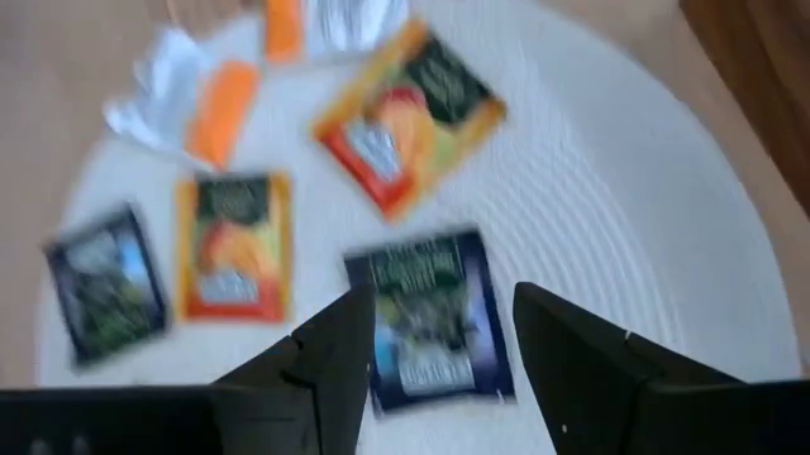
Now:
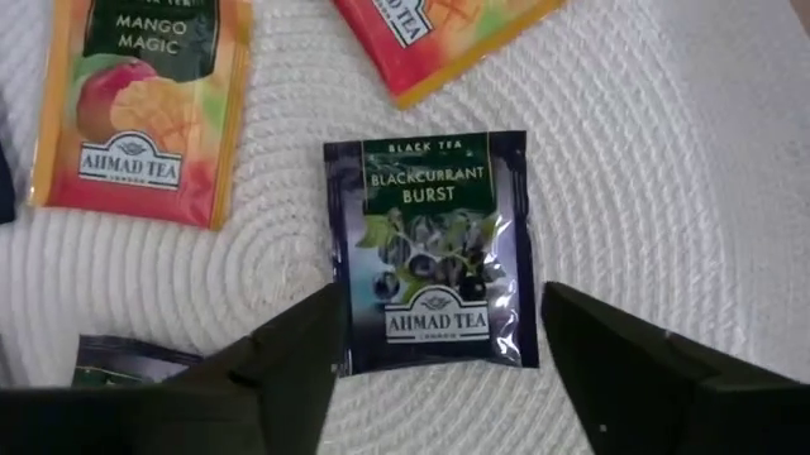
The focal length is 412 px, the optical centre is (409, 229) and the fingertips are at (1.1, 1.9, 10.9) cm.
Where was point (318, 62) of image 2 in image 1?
[333, 200]
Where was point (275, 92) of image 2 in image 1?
[308, 223]
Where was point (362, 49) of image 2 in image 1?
[361, 187]
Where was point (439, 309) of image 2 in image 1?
[436, 362]
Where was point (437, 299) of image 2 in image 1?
[433, 355]
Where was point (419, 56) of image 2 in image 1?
[399, 185]
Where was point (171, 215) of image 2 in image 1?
[256, 316]
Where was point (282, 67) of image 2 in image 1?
[311, 207]
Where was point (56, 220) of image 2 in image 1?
[189, 329]
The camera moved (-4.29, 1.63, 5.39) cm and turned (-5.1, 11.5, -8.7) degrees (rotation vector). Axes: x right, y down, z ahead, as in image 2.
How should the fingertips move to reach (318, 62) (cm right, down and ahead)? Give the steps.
Same point in image 1: (333, 200)
Lens distortion: small
With the camera's turn undone = (333, 200) rotated by (5.1, -11.5, 8.7) degrees = (250, 141)
Disparity in y = 141 - 62 = 79 px
Pixels from centre = 141 - 229 = -88 px
Depth = (focal length × move down - pixels from centre × move ahead) / disparity = (412 × 1.63 - (-88) × 5.39) / 79 = (671.56 - (-474.32)) / 79 = 1145.88 / 79 = 14.5 cm
Right of the camera = (x - centre x) × depth / focal length = (318 - 409) × 14.5 / 412 = -3.2 cm
Down from the camera = (y - centre y) × depth / focal length = (62 - 229) × 14.5 / 412 = -5.9 cm
Offset = (right, down, depth) - fingertips = (-3.2, -5.9, 14.5) - (1.1, 1.9, 10.9) = (-4.3, -7.8, 3.6) cm
Between the fingers? no
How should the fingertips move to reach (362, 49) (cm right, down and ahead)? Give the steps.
Same point in image 1: (361, 187)
Lens distortion: small
With the camera's turn undone = (361, 187) rotated by (5.1, -11.5, 8.7) degrees = (283, 133)
Disparity in y = 133 - 49 = 84 px
Pixels from centre = 133 - 229 = -96 px
Depth = (focal length × move down - pixels from centre × move ahead) / disparity = (412 × 1.63 - (-96) × 5.39) / 84 = (671.56 - (-517.44)) / 84 = 1189 / 84 = 14.2 cm
Right of the camera = (x - centre x) × depth / focal length = (362 - 409) × 14.2 / 412 = -1.6 cm
Down from the camera = (y - centre y) × depth / focal length = (49 - 229) × 14.2 / 412 = -6.2 cm
Offset = (right, down, depth) - fingertips = (-1.6, -6.2, 14.2) - (1.1, 1.9, 10.9) = (-2.7, -8.1, 3.3) cm
Between the fingers? no
